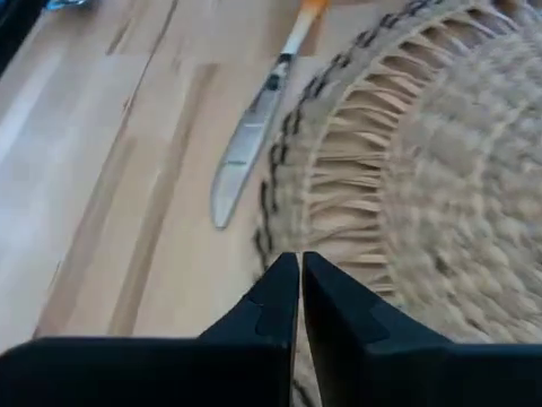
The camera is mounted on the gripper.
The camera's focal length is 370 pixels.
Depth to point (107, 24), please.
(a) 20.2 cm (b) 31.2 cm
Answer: (b) 31.2 cm
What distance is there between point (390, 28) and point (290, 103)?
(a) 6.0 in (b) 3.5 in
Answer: (b) 3.5 in
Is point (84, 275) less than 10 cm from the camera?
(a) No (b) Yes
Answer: (a) No
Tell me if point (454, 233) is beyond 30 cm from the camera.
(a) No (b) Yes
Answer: (a) No
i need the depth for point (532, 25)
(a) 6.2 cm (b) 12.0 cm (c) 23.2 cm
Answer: (c) 23.2 cm
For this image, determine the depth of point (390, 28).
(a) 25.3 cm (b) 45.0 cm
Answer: (a) 25.3 cm
